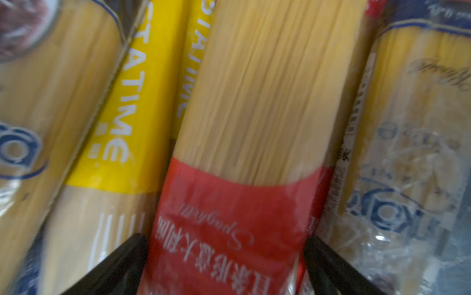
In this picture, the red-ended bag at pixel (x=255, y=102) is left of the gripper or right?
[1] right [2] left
[1]
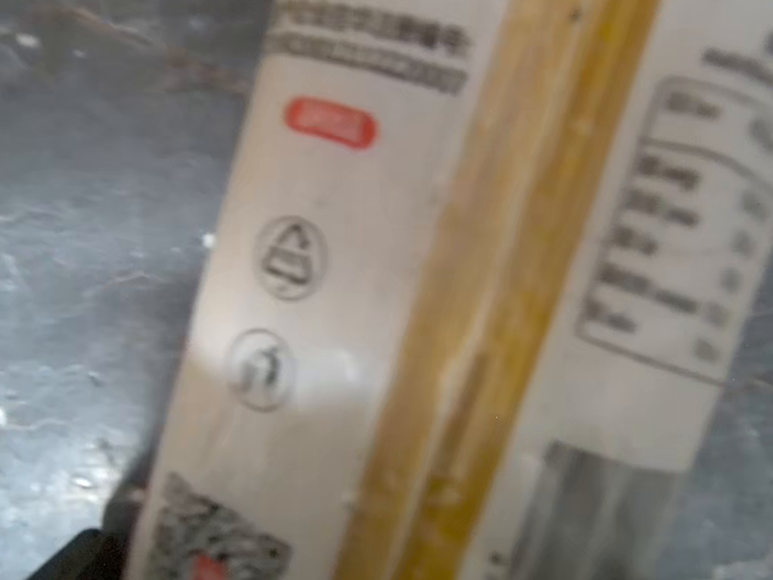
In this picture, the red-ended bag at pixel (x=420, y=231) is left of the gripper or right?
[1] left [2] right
[2]
